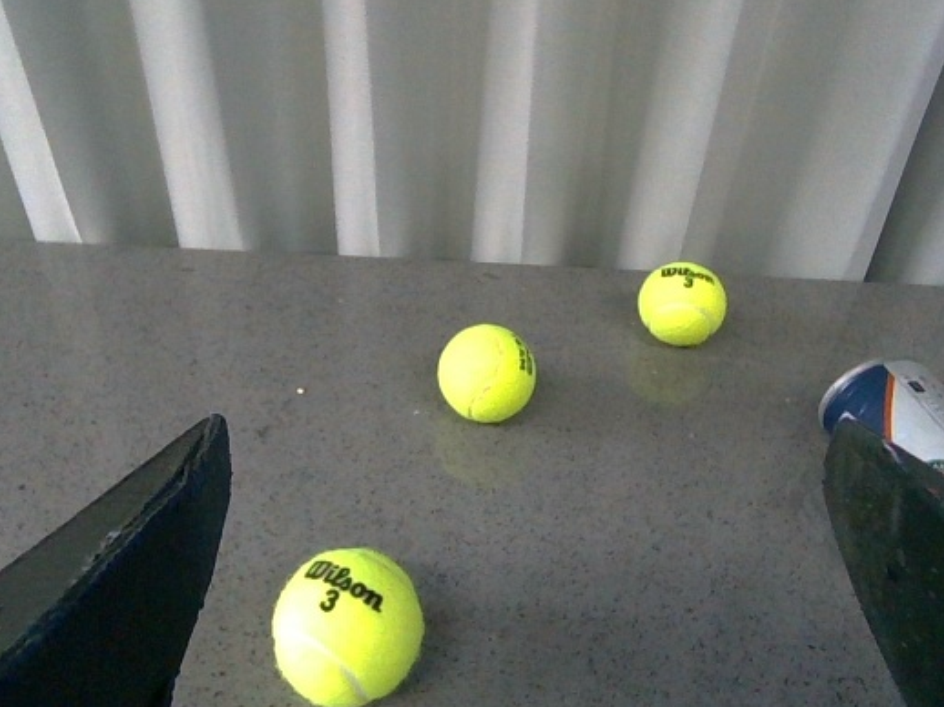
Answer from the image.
[request] What depth would a depth sensor at the camera report for the can at (895, 398)? Use inches.
[reply] ~16.4 inches.
[request] Hey, is the yellow-green ball at (485, 370) within 30 inches of your fingertips right now? Yes or no?
[reply] Yes.
[request] Looking at the image, how far left or right of the fingertips is the can at (895, 398)? Use inches.
[reply] Right by 9.7 inches.
